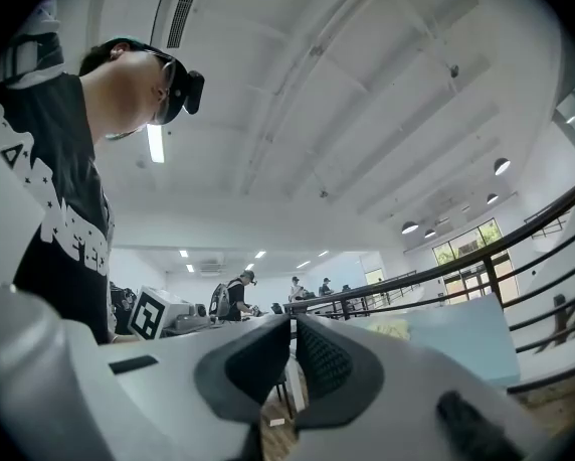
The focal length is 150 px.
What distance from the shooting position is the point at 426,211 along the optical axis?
201.21 inches

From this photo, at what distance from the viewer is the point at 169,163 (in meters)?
2.257

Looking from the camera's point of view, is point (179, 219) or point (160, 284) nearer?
point (179, 219)

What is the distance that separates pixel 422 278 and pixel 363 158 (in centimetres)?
332.7

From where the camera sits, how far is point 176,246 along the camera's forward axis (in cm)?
237.4

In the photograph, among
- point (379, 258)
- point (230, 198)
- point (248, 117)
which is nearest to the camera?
point (248, 117)

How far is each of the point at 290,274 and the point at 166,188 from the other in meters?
4.877

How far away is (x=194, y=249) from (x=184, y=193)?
3.900ft

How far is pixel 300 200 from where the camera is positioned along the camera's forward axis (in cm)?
421.3

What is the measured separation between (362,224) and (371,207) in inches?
27.94

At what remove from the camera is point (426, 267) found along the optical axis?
4744mm

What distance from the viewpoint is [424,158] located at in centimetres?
313.7

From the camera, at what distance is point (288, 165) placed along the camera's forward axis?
316.5 cm

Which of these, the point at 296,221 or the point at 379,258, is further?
the point at 379,258

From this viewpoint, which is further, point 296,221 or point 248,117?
point 296,221

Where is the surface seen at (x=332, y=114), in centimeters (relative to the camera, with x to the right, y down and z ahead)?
(74.7, -203.2, 224.5)

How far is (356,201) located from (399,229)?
2999 millimetres

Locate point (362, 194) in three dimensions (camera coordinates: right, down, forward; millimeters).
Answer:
(2411, -1184, 4567)

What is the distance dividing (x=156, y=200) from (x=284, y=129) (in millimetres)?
2753

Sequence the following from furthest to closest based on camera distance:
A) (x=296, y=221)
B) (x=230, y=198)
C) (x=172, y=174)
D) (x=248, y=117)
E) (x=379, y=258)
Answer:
(x=379, y=258), (x=296, y=221), (x=230, y=198), (x=172, y=174), (x=248, y=117)

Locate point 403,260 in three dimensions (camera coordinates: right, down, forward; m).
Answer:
(5.140, 1.261, 5.622)

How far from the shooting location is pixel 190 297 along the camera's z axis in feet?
15.037

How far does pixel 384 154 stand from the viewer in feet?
9.912
